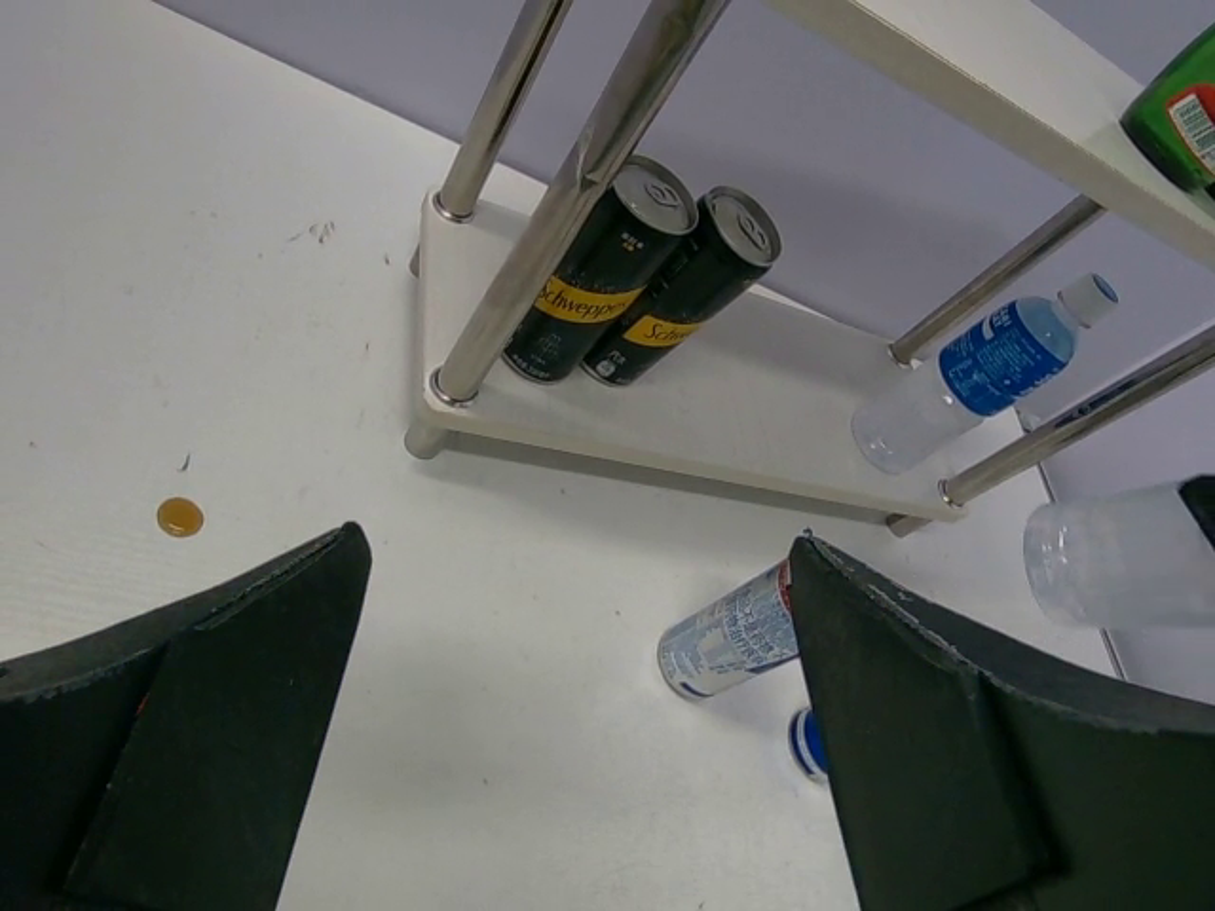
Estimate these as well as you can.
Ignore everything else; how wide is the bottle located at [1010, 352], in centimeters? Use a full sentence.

The bottle located at [1010, 352] is approximately 6.3 cm in width.

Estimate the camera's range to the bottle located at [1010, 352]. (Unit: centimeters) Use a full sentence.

From the lens, the bottle located at [1010, 352] is about 52.5 cm away.

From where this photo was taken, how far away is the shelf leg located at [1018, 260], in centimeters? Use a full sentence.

From the viewpoint of this photo, the shelf leg located at [1018, 260] is 64.5 cm away.

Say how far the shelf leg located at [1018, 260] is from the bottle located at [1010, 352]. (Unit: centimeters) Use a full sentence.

The actual distance between the shelf leg located at [1018, 260] and the bottle located at [1010, 352] is close to 17.2 cm.

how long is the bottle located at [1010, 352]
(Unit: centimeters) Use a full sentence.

The span of the bottle located at [1010, 352] along its longest direction is 21.3 cm.

